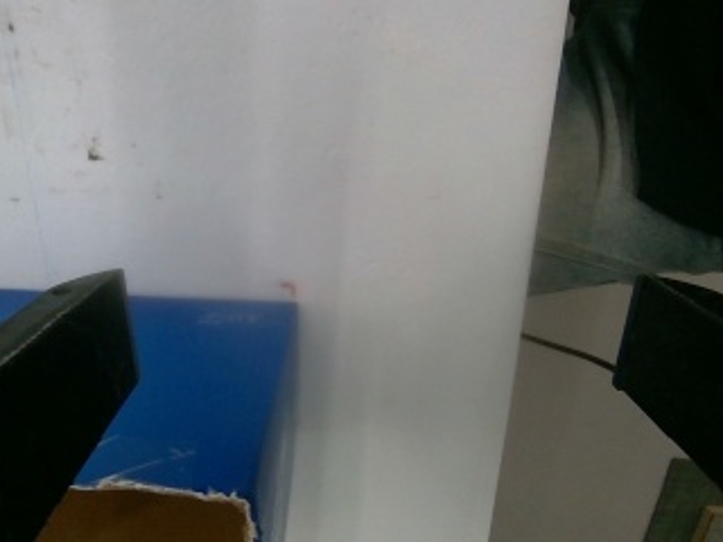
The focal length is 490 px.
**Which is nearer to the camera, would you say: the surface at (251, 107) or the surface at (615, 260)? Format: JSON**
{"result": "surface at (251, 107)"}

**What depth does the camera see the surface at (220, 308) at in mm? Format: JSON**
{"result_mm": 288}

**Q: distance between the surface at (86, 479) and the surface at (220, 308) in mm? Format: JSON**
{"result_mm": 146}

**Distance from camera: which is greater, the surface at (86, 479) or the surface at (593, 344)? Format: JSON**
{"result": "surface at (593, 344)"}

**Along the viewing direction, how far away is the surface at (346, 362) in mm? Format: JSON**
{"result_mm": 317}

